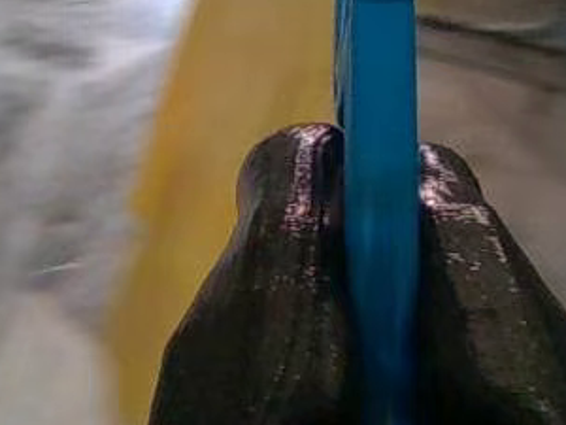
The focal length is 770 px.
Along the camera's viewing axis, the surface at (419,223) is 70 millimeters out.
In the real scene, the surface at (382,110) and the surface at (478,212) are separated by 13 millimeters, point to point.
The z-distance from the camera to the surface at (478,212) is 73 millimeters.
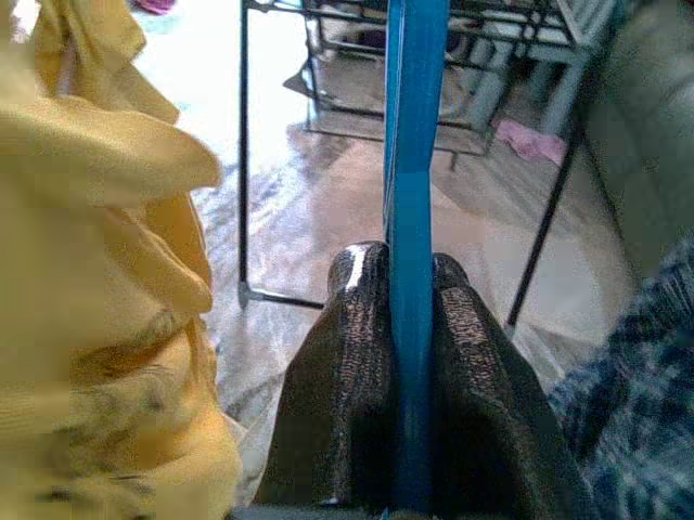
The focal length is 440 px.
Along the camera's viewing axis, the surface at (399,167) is 79 millimeters out.
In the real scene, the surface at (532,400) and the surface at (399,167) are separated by 43 millimeters, point to point.
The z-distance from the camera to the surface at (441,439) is 62 millimeters.
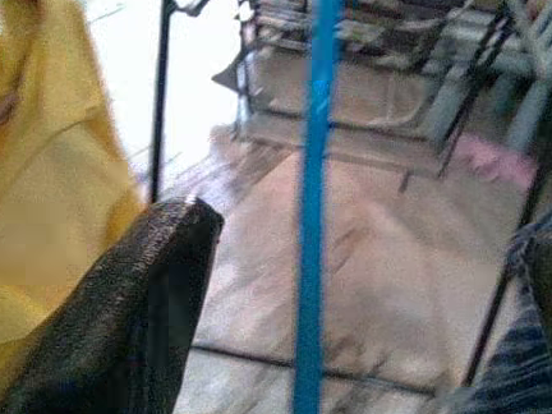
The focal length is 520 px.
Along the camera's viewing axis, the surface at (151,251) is 74 millimeters out.
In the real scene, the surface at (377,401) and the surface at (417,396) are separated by 72 millimeters, point to point.
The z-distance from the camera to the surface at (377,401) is 872 millimeters.
